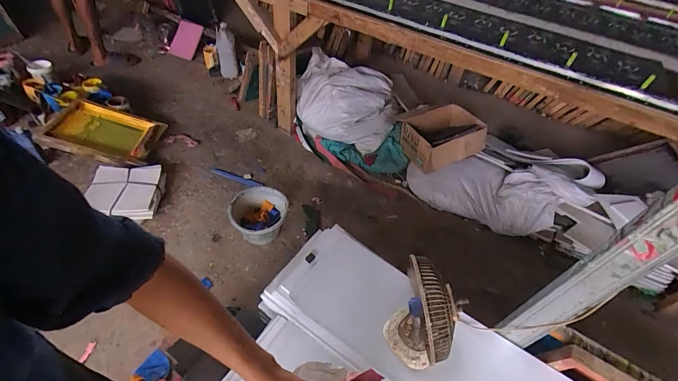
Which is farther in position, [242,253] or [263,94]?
[263,94]

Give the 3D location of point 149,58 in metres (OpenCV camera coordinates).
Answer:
(-1.411, -0.982, 2.415)

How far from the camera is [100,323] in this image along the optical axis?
1.085 metres

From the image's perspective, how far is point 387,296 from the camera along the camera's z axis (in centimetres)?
91.8

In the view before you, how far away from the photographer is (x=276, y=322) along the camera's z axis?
3.319 feet

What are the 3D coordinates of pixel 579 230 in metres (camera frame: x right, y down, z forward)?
(1.125, 0.186, 1.520)

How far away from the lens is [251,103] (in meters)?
2.022

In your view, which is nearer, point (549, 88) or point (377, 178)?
point (549, 88)

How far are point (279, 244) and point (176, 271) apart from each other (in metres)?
1.067

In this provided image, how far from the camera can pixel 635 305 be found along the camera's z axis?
1419mm

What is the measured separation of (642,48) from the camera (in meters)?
1.491

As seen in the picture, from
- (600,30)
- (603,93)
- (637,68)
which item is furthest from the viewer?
(600,30)

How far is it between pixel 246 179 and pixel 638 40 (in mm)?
1956

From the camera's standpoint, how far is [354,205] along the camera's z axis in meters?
1.603

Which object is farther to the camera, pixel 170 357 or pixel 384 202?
pixel 384 202

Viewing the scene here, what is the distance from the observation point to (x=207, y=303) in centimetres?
38.1

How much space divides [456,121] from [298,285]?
47.46 inches

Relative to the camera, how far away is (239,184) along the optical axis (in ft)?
5.340

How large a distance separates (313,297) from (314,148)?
1049mm

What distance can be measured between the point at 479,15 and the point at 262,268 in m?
1.432

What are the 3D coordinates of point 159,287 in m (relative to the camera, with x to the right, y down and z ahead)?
(-0.200, 0.108, 0.361)

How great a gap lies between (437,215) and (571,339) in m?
0.918

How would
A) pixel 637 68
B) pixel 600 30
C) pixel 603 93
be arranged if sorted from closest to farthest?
pixel 603 93 → pixel 637 68 → pixel 600 30
